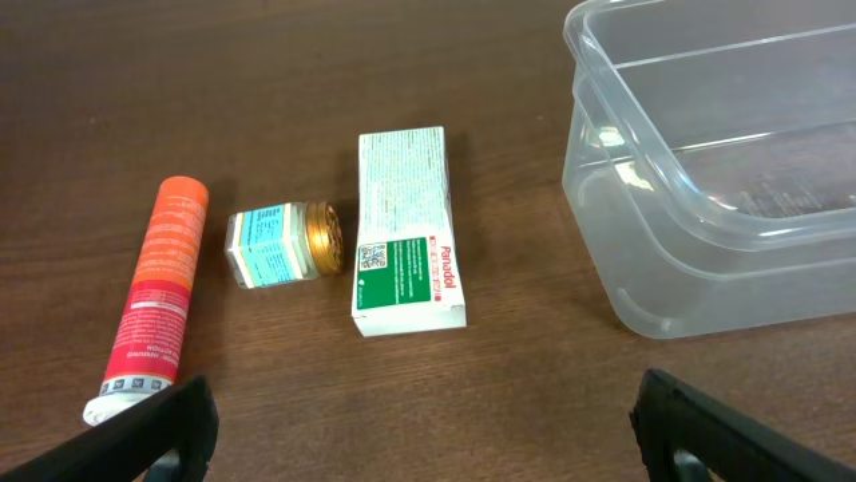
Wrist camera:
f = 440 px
<question>left or right: which way does the white-and-green carton at (408, 293) go to reach the container at (709, 180)?
A) right
B) left</question>
<answer>A</answer>
<question>Name the horizontal side of the small jar, as seen in the picture, where the gripper is.
A) right
B) left</question>
<answer>A</answer>
<question>On the screen, to get to the white-and-green carton at (408, 293), which vertical direction does the container at (709, 180) need to take?
A) down
B) up</question>
<answer>A</answer>
